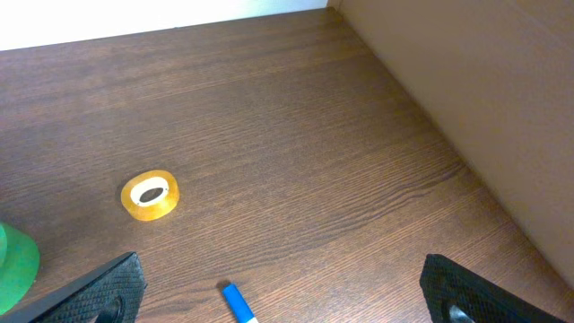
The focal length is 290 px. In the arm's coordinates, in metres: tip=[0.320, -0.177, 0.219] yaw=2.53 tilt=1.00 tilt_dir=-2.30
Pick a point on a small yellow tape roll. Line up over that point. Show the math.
Small yellow tape roll: pixel (148, 210)
Spot straight below the gripper: (244, 318)
Error right in the picture ≈ -0.110 m
Error up in the picture ≈ 0.100 m
Picture right, in the arm's axes = (cos(yaw), sin(yaw)) = (cos(2.53), sin(2.53)) = (-0.819, 0.574)
Picture up, in the arm's axes = (-sin(yaw), cos(yaw)) = (-0.574, -0.819)
Move = error right · picture right + error up · picture up = -0.110 · (-0.819, 0.574) + 0.100 · (-0.574, -0.819) = (0.033, -0.145) m
New position = tip + move = (0.320, -0.177) + (0.033, -0.145) = (0.353, -0.322) m
Length of the move = √(0.033² + (-0.145)²) = 0.149 m
Lined up to begin with (within 0.02 m)? 0.149 ≥ 0.02, so no
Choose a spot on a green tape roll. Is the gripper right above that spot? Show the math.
Green tape roll: pixel (19, 249)
Spot straight below the gripper: (244, 318)
Error right in the picture ≈ -0.206 m
Error up in the picture ≈ 0.048 m
Picture right, in the arm's axes = (cos(yaw), sin(yaw)) = (cos(2.53), sin(2.53)) = (-0.819, 0.574)
Picture up, in the arm's axes = (-sin(yaw), cos(yaw)) = (-0.574, -0.819)
Move = error right · picture right + error up · picture up = -0.206 · (-0.819, 0.574) + 0.048 · (-0.574, -0.819) = (0.141, -0.158) m
New position = tip + move = (0.320, -0.177) + (0.141, -0.158) = (0.461, -0.335) m
Length of the move = √(0.141² + (-0.158)²) = 0.212 m
Lined up (within 0.02 m)? 0.212 ≥ 0.02, so no
